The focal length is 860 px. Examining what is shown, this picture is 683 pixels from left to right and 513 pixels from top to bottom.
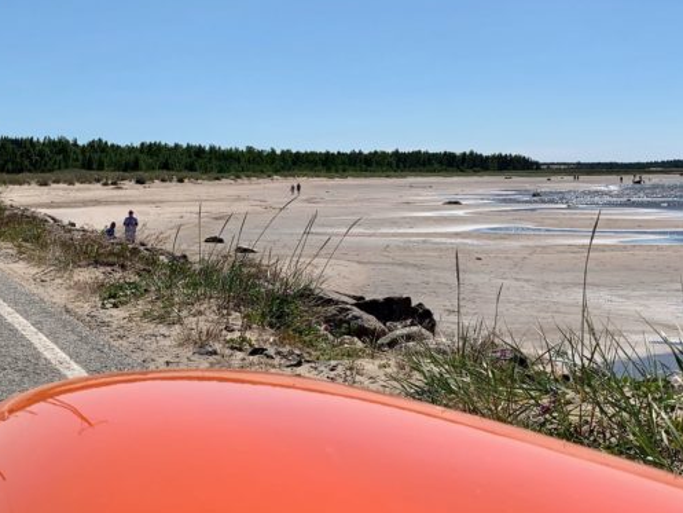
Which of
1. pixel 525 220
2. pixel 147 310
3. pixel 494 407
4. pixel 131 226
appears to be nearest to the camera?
pixel 494 407

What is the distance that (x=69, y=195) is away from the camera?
153ft

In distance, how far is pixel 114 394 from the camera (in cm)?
190

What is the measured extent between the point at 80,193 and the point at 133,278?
141ft

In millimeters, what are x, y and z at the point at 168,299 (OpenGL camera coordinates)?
(-1641, -408, -8027)

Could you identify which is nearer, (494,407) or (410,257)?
(494,407)

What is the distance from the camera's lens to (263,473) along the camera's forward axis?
4.64ft

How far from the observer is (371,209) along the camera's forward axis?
3844 centimetres

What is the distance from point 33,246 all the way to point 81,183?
53551 millimetres

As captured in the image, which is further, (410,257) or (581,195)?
(581,195)

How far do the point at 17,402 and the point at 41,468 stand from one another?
56 centimetres

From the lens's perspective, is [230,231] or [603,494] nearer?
[603,494]

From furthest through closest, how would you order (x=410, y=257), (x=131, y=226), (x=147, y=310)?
1. (x=410, y=257)
2. (x=131, y=226)
3. (x=147, y=310)

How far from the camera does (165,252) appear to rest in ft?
42.2

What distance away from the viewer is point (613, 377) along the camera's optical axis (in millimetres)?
4592

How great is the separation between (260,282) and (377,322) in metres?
1.26

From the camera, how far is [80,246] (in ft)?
41.4

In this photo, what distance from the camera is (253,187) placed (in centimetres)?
6562

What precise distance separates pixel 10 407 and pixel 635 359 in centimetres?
416

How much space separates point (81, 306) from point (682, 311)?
824 cm

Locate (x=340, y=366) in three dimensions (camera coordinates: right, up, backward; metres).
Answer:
(-0.03, -0.74, -5.96)

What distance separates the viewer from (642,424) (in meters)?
4.11

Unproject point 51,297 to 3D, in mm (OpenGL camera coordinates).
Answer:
(-3059, -448, -8791)
